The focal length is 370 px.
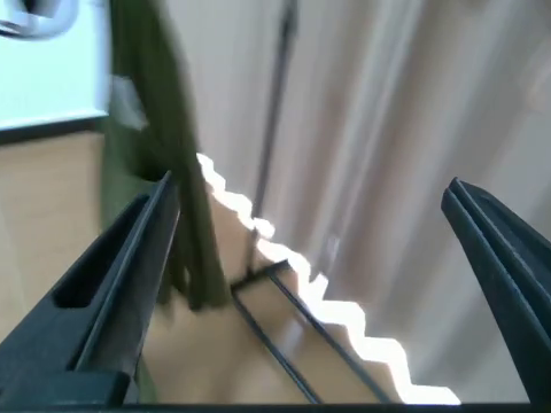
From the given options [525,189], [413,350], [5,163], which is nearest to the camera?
[525,189]

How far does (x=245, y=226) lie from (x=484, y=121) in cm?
92.0

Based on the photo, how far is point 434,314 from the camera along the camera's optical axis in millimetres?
922

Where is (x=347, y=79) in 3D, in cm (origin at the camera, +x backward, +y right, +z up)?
(-82.8, 15.9, 28.1)

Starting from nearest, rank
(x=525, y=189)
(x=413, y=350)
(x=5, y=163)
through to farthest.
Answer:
(x=525, y=189), (x=413, y=350), (x=5, y=163)

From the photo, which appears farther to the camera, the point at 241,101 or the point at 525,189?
the point at 241,101

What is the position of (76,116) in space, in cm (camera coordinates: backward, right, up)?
(-181.1, -95.6, 43.2)

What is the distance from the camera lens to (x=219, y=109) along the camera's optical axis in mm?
1299

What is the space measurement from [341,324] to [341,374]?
0.514 ft

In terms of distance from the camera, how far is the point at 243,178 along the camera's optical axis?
4.468ft

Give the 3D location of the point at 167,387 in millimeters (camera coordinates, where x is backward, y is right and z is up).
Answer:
(-931, -270, -451)

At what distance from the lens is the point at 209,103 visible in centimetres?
133.1

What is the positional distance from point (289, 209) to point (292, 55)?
465mm

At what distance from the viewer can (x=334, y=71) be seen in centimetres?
85.7

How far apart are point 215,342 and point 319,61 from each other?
787mm

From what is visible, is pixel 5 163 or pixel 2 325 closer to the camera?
pixel 2 325

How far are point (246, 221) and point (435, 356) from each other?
2.539 feet

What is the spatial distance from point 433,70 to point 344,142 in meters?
0.280

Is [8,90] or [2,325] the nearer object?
[2,325]

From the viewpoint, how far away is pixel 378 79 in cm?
81.6

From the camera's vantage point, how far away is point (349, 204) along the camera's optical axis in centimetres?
100.7

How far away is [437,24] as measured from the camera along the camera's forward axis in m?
0.643

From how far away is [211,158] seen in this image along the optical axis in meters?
1.464
